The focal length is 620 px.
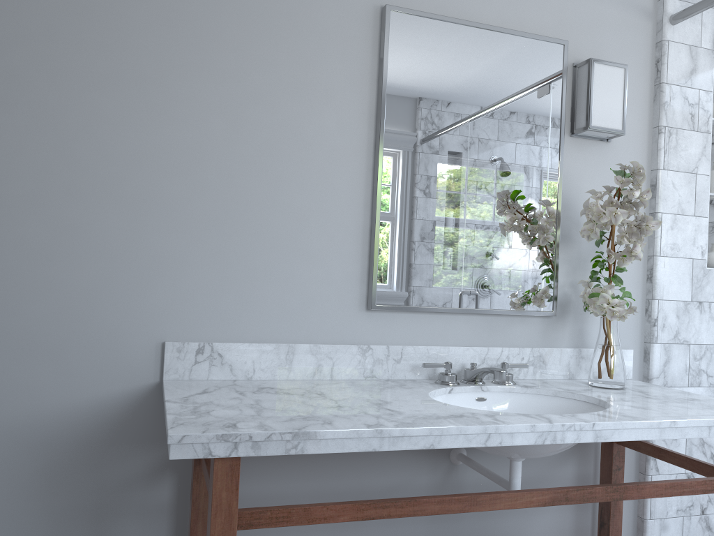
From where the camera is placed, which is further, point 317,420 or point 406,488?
point 406,488

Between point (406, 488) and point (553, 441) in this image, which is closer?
point (553, 441)

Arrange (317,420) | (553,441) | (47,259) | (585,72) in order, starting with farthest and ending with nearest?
1. (585,72)
2. (47,259)
3. (553,441)
4. (317,420)

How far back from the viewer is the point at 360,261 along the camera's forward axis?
197 centimetres

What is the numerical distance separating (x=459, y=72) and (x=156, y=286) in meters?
1.19

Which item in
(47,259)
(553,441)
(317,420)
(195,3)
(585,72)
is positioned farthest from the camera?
(585,72)

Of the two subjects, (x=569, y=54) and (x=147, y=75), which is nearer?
(x=147, y=75)

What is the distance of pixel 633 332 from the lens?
231 centimetres

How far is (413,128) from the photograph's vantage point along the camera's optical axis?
201cm

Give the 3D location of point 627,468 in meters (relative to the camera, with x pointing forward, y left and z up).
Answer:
(2.30, -1.01, -0.74)

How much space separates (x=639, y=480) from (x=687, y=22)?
16.8 feet

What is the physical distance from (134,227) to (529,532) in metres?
1.67

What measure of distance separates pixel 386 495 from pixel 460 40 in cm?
151

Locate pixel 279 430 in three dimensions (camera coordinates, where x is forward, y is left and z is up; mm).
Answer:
(1248, 156, -329)

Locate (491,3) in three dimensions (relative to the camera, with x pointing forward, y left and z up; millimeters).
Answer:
(2130, -465, 912)

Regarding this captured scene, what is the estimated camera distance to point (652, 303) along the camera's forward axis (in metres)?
2.30

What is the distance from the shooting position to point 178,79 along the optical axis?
5.91 ft

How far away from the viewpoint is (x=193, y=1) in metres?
1.82

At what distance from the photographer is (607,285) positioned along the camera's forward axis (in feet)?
6.60

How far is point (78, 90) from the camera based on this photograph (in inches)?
67.6

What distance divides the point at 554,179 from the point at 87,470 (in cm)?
175

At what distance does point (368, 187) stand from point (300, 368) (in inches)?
24.0

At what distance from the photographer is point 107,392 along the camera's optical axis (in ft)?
5.70
